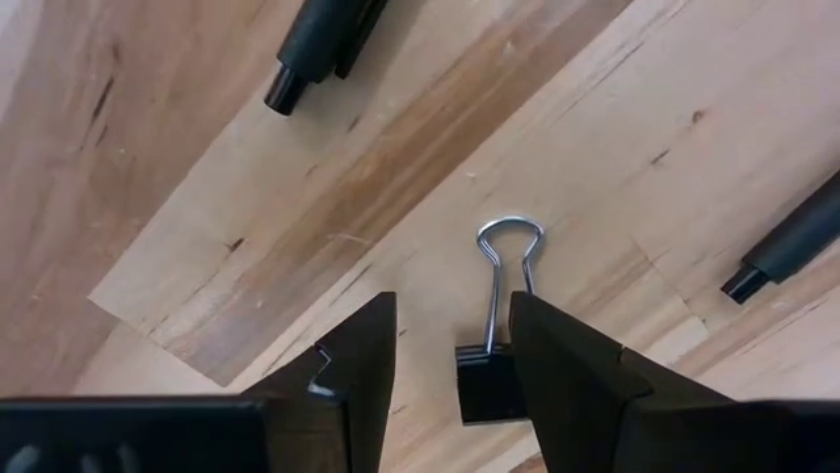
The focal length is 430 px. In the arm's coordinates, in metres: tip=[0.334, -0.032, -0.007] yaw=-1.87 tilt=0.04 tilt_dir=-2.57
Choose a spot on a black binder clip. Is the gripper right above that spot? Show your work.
Black binder clip: pixel (490, 375)
Where the gripper would land: (459, 300)
Error right in the picture ≈ 0.008 m
Error up in the picture ≈ -0.019 m
Picture right, in the arm's axes = (cos(yaw), sin(yaw)) = (cos(-1.87), sin(-1.87)) = (-0.295, -0.956)
Picture up, in the arm's axes = (-sin(yaw), cos(yaw)) = (0.956, -0.295)
Move = error right × picture right + error up × picture up = 0.008 × (-0.295, -0.956) + (-0.019) × (0.956, -0.295) = (-0.021, -0.002) m
Goal = tip + move = (0.334, -0.032) + (-0.021, -0.002) = (0.313, -0.034) m
Distance to move = √((-0.021)² + (-0.002)²) = 0.021 m
Lined up (within 0.02 m)? 0.021 ≥ 0.02, so no
